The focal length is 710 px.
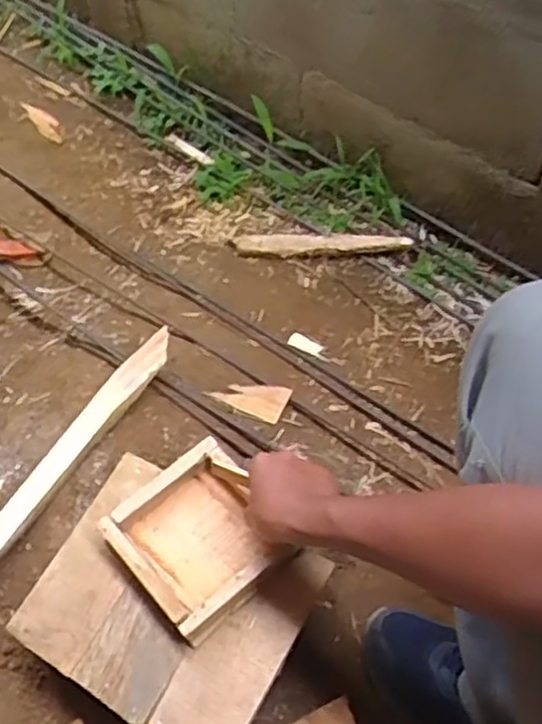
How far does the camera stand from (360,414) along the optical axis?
0.99 metres

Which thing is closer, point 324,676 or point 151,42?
point 324,676

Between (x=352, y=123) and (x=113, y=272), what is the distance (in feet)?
1.51

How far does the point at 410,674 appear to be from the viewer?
0.71 meters

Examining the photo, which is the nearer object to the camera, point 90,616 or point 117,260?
point 90,616

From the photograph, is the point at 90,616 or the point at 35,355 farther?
the point at 35,355

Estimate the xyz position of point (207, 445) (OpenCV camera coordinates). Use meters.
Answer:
(-0.069, 0.090, 0.756)

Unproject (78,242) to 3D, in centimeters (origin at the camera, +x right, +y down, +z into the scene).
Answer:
(-34.3, -21.1, 126.6)

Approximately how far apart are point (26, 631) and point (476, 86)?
0.82m

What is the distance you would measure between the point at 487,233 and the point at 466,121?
162 millimetres

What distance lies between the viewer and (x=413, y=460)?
941mm

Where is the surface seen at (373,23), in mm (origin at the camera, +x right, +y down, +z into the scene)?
(132, -435, 943)

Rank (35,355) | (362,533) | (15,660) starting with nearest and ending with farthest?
(362,533), (15,660), (35,355)

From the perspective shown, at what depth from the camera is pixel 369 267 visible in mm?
1134

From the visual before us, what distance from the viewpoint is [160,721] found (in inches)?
26.30

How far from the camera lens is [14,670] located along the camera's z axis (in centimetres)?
79.8

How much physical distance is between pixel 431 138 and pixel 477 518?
72.2 centimetres

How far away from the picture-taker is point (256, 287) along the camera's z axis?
1.16 meters

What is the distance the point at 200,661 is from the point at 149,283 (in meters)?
0.67

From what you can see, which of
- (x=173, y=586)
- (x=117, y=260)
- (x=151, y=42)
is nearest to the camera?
(x=173, y=586)

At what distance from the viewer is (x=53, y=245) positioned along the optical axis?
125.6 centimetres

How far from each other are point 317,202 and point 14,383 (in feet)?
1.90

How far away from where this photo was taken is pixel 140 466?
0.79 m
